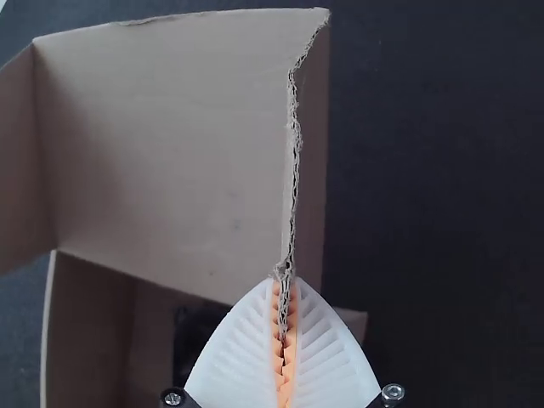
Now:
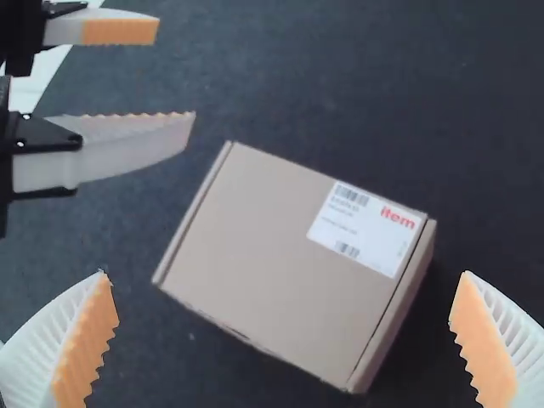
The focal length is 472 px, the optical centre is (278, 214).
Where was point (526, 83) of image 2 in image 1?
[475, 50]
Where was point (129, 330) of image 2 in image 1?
out of view
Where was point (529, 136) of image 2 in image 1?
[492, 125]
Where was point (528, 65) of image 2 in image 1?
[473, 24]
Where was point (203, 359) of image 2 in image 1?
out of view
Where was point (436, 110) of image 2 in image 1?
[355, 115]
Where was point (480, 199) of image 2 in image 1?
[434, 233]
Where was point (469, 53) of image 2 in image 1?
[390, 23]
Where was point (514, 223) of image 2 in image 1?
[487, 258]
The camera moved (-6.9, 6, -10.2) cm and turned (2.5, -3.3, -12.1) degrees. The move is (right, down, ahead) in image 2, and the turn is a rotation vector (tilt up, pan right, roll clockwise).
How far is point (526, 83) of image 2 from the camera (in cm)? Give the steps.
Same point in image 1: (475, 50)
Lens distortion: too large to triangulate
Depth ≈ 40.3 cm
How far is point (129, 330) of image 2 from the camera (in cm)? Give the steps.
Same point in image 1: out of view, so can't triangulate
Depth ≈ 43.4 cm
